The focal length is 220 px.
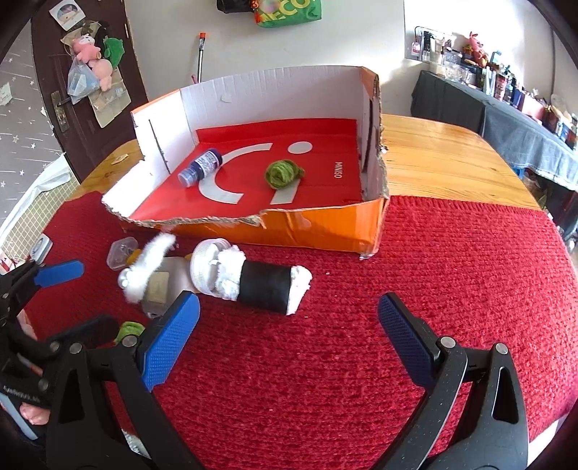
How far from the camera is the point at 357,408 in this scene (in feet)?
0.31

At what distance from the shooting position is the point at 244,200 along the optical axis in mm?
220

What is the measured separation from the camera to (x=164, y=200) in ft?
0.79

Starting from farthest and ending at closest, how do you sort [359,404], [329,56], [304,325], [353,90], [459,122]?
[329,56]
[459,122]
[353,90]
[304,325]
[359,404]

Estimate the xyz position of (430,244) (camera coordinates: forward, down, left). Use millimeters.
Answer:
(164, 10, -123)

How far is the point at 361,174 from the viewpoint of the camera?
0.755ft

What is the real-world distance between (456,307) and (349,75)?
28.2 cm

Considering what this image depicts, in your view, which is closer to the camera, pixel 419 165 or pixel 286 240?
pixel 286 240

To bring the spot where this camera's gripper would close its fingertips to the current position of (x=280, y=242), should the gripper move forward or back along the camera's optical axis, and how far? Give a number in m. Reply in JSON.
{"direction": "forward", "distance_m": 0.043}

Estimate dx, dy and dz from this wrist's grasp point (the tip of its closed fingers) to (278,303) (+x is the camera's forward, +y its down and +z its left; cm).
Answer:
(0.7, 0.8, 0.6)

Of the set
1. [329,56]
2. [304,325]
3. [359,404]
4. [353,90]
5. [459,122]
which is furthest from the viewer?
[329,56]

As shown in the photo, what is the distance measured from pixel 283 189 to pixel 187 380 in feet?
0.62

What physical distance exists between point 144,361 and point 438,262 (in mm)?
197

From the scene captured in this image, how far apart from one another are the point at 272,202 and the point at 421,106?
3.943ft

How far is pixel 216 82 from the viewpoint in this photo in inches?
10.53

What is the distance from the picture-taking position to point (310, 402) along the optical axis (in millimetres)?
102

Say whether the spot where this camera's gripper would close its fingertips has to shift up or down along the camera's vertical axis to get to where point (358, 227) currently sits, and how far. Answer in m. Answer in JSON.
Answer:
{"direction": "up", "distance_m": 0.040}

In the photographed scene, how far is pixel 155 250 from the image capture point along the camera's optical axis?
149 millimetres

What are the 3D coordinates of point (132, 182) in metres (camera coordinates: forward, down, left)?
(0.229, -0.064, 0.195)

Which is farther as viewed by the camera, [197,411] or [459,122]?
[459,122]

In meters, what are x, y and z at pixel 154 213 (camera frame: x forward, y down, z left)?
(0.224, -0.022, 0.152)

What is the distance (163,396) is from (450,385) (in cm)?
16.3

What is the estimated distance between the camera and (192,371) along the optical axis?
4.71 inches

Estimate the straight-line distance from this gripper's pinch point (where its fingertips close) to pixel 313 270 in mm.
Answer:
39

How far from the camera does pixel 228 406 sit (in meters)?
0.10

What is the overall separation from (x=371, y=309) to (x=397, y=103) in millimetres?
1342

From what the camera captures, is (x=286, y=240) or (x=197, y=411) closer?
(x=197, y=411)
